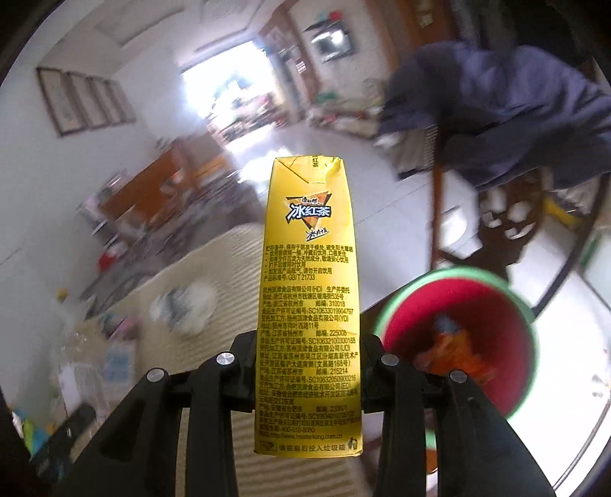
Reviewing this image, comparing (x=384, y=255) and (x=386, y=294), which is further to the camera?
(x=384, y=255)

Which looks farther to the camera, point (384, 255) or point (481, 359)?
point (384, 255)

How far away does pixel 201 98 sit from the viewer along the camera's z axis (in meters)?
3.70

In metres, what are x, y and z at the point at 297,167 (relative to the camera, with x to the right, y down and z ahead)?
(-0.004, -0.041, 0.102)

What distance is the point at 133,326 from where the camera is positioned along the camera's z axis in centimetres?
35.6

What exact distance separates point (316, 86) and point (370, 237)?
332.2 cm

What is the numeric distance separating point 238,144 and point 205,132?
4.871ft

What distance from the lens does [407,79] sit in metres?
0.33

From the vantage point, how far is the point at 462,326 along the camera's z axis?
32.7 cm

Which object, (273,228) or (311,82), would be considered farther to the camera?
(311,82)

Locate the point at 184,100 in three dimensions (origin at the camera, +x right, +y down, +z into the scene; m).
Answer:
(-1.843, -2.376, 2.604)

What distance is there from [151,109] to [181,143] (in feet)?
10.09

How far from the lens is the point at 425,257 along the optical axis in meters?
1.13

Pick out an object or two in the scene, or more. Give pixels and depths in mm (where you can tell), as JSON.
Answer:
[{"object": "red bin", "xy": [512, 329]}, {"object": "yellow drink carton", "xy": [309, 306], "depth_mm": 77}, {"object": "blue jacket", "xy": [497, 126]}, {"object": "crumpled white bag", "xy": [187, 306], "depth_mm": 292}]

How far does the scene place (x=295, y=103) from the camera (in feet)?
13.29

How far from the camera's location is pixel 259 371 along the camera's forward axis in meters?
0.07

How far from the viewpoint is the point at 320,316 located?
77 mm

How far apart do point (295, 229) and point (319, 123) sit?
3.81 m
